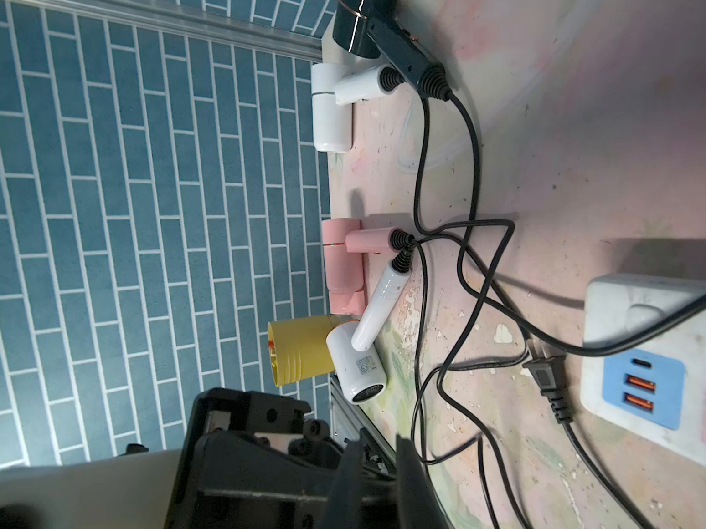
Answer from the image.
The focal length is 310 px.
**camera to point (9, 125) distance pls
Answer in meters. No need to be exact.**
Its depth is about 0.54 m.

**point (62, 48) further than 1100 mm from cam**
No

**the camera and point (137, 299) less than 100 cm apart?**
Yes

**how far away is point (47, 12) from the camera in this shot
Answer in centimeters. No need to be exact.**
It's roughly 55 cm from the lens.

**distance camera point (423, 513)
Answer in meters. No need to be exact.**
It's 0.06 m away.

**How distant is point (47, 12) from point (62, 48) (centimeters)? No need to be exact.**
Just about 5 cm.

